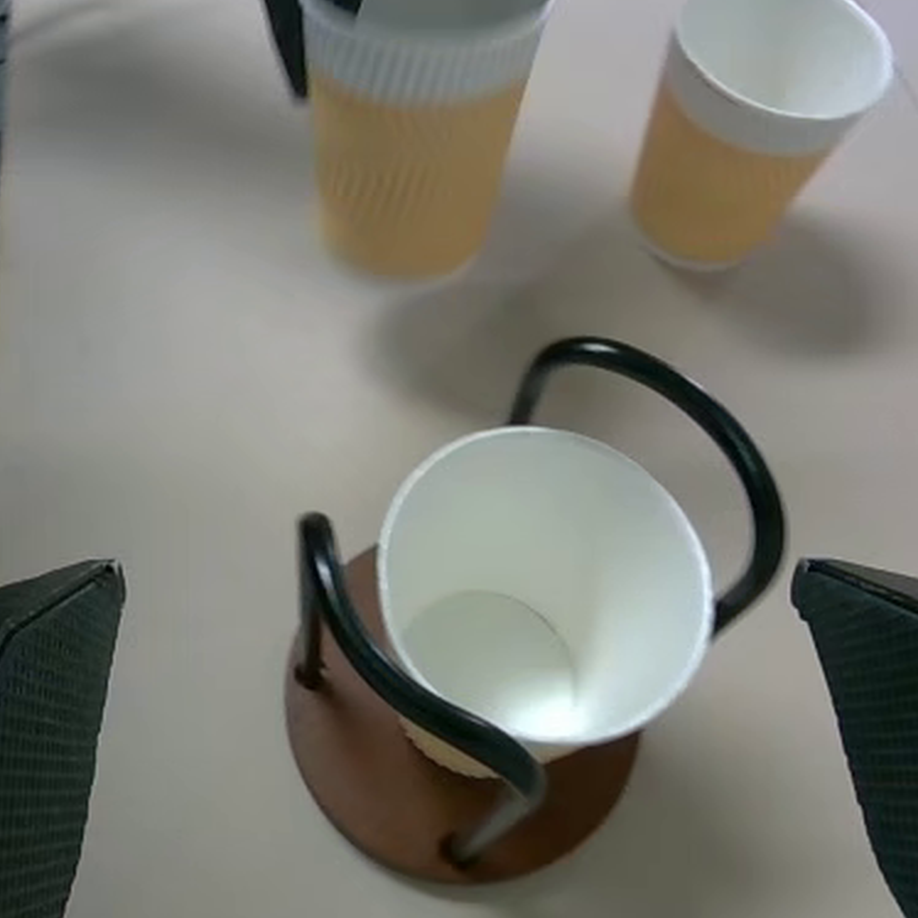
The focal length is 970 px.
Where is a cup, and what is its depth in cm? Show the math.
Position in the image: (779, 65)
Edge pixels: (665, 56), (811, 173)
Apparent span = sqrt((811 - 665)**2 + (173 - 56)**2) = 187 px
Physical span ~ 6.3 cm
Depth = focal length * physical span / apparent span = 970 * 6.3 / 187 = 32.7 cm
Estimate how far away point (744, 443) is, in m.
0.192
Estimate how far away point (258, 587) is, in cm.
30.1
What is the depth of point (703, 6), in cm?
32.5
